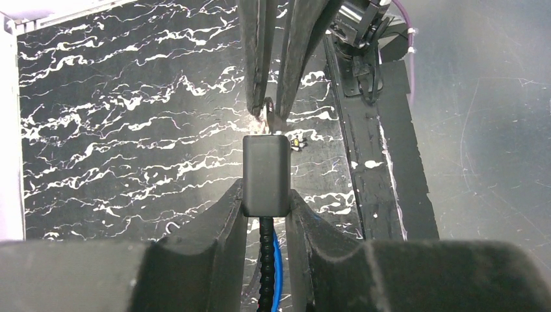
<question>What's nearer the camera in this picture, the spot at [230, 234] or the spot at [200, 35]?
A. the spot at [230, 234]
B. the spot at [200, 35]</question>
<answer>A.</answer>
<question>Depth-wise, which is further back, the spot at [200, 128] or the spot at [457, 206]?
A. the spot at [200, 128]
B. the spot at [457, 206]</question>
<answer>A.</answer>
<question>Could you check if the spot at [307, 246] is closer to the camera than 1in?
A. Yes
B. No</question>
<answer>B.</answer>
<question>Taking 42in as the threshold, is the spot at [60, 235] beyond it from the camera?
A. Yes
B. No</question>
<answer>B.</answer>
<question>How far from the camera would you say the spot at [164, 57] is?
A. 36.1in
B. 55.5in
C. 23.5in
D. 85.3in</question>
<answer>C.</answer>
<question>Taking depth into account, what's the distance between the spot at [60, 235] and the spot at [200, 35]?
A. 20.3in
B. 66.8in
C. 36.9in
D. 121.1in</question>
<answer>A.</answer>
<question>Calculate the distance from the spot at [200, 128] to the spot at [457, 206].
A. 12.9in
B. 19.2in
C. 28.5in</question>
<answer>B.</answer>
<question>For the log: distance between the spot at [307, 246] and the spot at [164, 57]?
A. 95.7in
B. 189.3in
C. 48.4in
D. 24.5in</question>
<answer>D.</answer>
